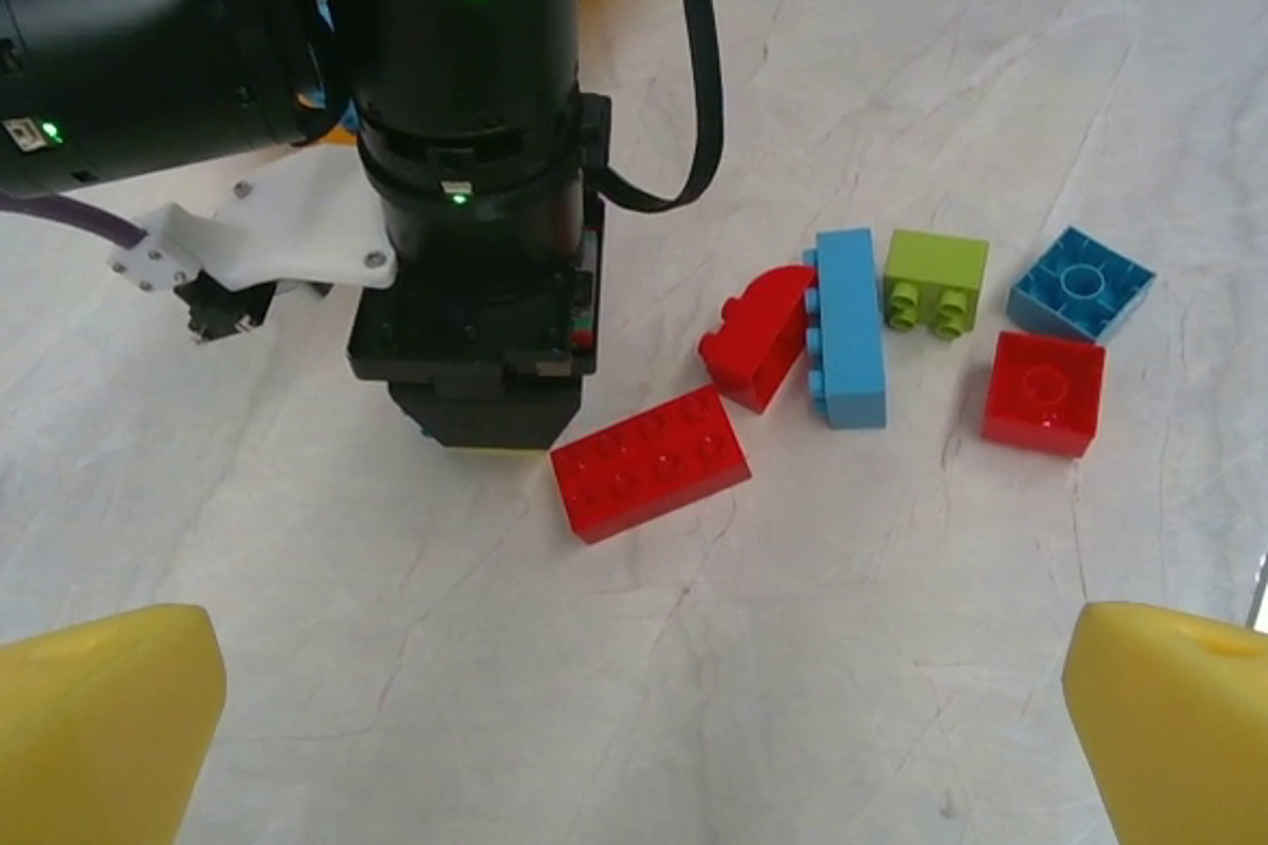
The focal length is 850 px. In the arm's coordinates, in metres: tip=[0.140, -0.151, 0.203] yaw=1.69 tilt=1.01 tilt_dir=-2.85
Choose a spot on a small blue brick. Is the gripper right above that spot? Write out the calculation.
Small blue brick: at (1083, 288)
Where the gripper would land: (804, 757)
Error right in the picture ≈ 0.108 m
Error up in the picture ≈ 0.138 m
Picture right, in the arm's axes = (cos(yaw), sin(yaw)) = (cos(1.69), sin(1.69)) = (-0.119, 0.993)
Picture up, in the arm's axes = (-sin(yaw), cos(yaw)) = (-0.993, -0.119)
Move = error right * picture right + error up * picture up = 0.108 * (-0.119, 0.993) + 0.138 * (-0.993, -0.119) = (-0.150, 0.091) m
Target = tip + move = (0.140, -0.151) + (-0.150, 0.091) = (-0.010, -0.060) m
Distance to move = sqrt((-0.150)^2 + 0.091^2) = 0.175 m
Lined up (within 0.02 m)? 0.175 >= 0.02, so no
